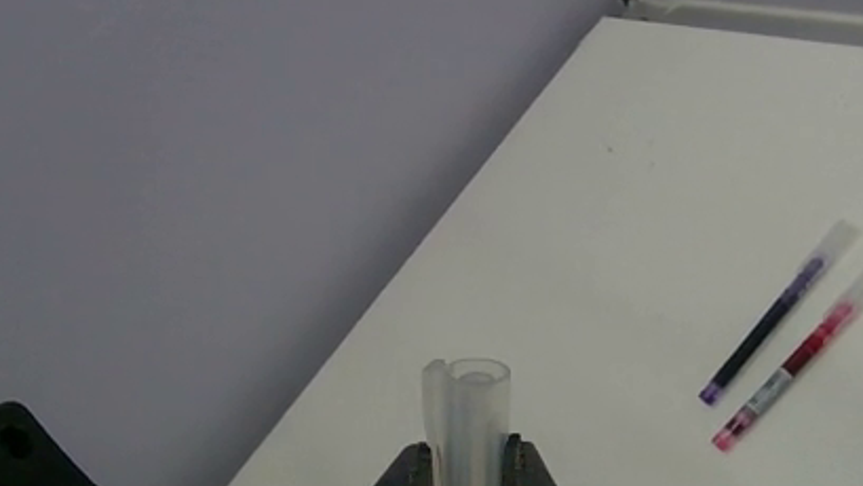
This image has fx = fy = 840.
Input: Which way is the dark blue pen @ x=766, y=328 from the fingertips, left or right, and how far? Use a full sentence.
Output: The side offset from the fingertips to the dark blue pen @ x=766, y=328 works out to 16.6 cm right.
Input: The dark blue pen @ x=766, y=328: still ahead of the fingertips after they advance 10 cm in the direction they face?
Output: Yes.
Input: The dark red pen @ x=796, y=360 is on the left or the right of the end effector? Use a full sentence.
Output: The side of the gripper that the dark red pen @ x=796, y=360 is on is the right.
